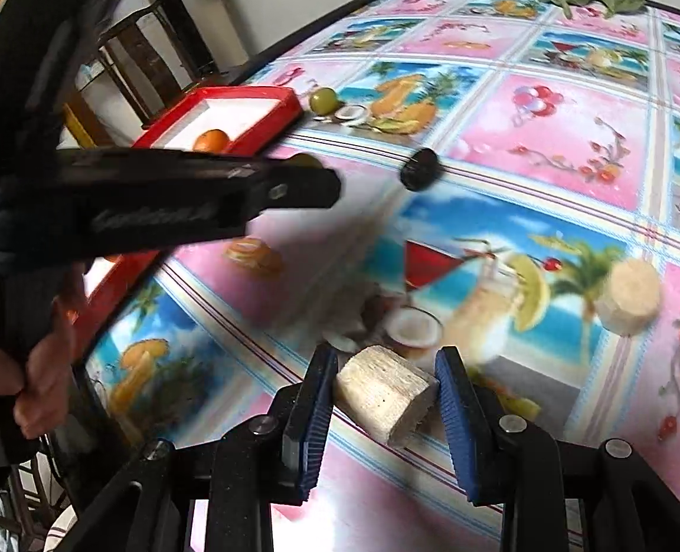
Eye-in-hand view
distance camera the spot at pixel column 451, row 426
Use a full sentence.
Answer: By my estimate, the spot at pixel column 451, row 426 is 91 mm from the camera.
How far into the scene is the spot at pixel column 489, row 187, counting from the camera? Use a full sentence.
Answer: Along the camera's viewing axis, the spot at pixel column 489, row 187 is 191 mm out.
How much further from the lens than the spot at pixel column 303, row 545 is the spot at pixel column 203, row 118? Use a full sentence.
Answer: The difference in camera distance, the spot at pixel column 203, row 118 minus the spot at pixel column 303, row 545, is 282 mm.
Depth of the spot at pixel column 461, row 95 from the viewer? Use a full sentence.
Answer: The camera's distance to the spot at pixel column 461, row 95 comes out to 253 mm.
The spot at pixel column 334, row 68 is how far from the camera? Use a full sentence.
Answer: The photo places the spot at pixel column 334, row 68 at a depth of 361 mm.
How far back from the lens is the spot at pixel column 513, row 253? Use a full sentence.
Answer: In camera coordinates, the spot at pixel column 513, row 253 has a depth of 163 mm.
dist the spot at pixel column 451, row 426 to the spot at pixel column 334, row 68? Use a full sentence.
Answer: A straight line from the spot at pixel column 451, row 426 to the spot at pixel column 334, row 68 would be 387 mm long.
